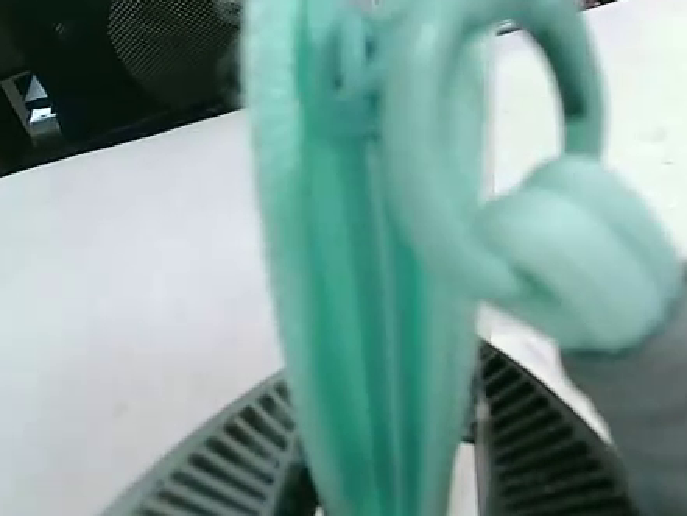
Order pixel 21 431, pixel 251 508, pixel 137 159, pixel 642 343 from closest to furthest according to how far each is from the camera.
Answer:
pixel 642 343
pixel 251 508
pixel 21 431
pixel 137 159

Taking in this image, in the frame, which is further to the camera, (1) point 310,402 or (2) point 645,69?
(2) point 645,69

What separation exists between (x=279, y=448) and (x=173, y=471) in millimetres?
15

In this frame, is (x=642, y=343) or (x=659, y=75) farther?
(x=659, y=75)

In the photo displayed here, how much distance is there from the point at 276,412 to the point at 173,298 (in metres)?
0.24

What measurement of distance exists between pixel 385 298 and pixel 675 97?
0.33 m

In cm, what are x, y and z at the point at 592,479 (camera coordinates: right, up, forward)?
(3.1, -2.7, 8.7)

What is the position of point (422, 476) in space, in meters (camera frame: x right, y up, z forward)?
(0.011, -0.030, 0.099)

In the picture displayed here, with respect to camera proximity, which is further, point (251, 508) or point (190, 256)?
point (190, 256)

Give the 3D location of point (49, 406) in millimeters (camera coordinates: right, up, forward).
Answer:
(-124, -62, 312)

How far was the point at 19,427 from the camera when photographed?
12.13 inches

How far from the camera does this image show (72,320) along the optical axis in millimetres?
345

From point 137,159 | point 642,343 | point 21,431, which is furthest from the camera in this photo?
point 137,159

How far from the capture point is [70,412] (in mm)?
306

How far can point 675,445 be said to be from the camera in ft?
0.22

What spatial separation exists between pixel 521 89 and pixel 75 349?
266 millimetres

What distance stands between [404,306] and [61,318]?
29.5cm

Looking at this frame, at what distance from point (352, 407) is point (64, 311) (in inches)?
11.36

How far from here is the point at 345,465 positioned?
3.89 inches

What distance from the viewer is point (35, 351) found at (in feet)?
1.10

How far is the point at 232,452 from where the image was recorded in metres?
0.10

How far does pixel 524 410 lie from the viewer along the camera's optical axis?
0.331ft

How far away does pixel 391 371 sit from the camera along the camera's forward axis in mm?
93
